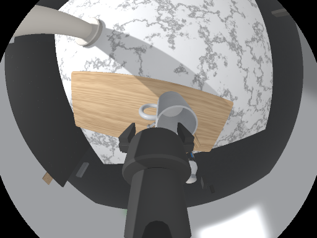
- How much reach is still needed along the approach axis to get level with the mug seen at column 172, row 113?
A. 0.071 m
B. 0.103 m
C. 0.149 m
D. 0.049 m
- B
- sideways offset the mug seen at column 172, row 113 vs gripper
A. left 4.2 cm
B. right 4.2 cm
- B
